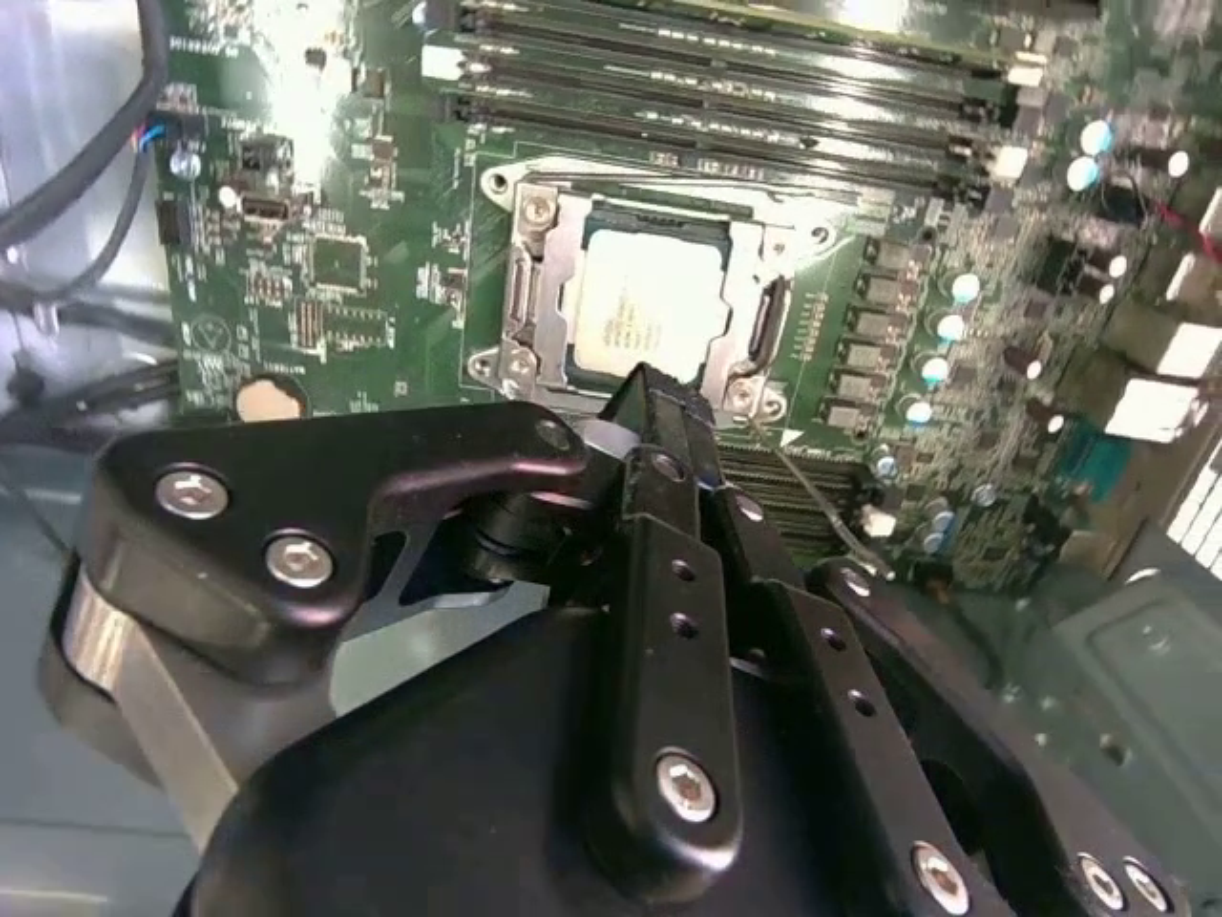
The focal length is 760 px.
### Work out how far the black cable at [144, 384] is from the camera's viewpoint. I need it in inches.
Somewhere near 10.0 inches.

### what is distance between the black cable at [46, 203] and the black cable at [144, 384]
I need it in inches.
roughly 3.8 inches

